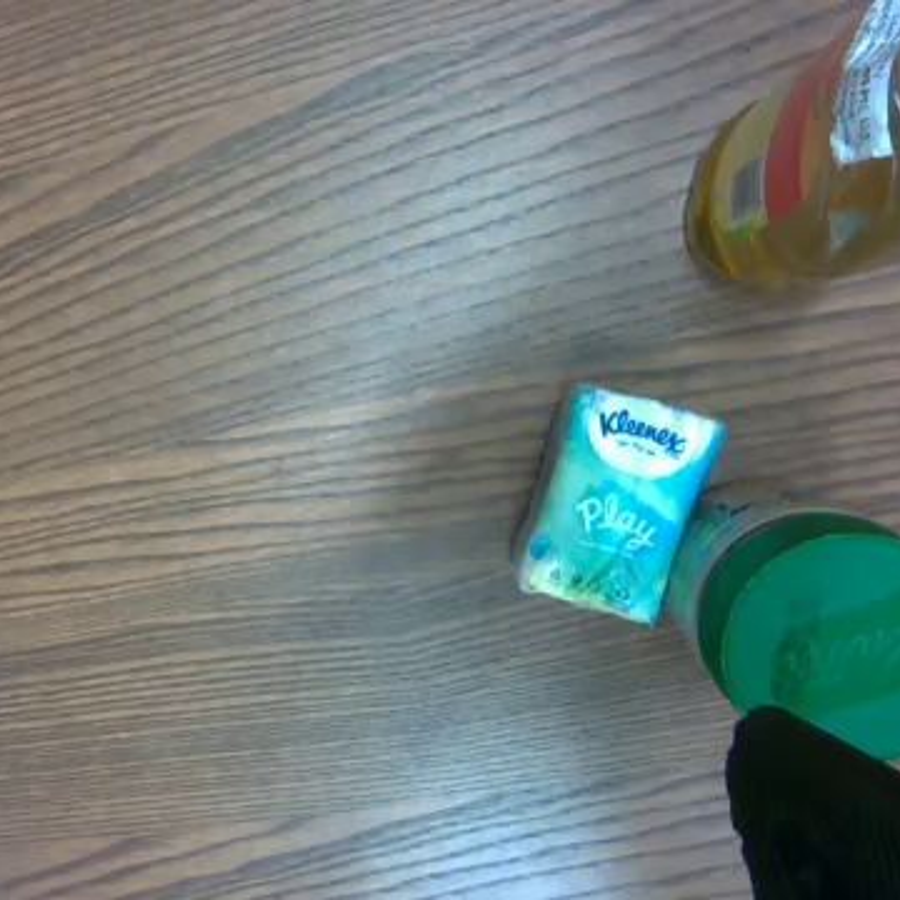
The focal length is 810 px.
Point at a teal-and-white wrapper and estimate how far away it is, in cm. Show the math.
Location: (631, 451)
Endpoints: (583, 606), (647, 401)
Size in pixels = sqrt((647 - 583)**2 + (606 - 401)**2) = 215 px
Physical size ~ 7.3 cm
Distance = focal length * physical size / size in pixels = 810 * 7.3 / 215 = 27.5 cm
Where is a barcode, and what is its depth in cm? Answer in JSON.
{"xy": [746, 201], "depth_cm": 22.6}
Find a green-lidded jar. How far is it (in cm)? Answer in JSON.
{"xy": [831, 621], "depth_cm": 21.4}
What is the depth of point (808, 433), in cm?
28.3
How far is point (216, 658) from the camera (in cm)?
33.3
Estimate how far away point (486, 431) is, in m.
0.30
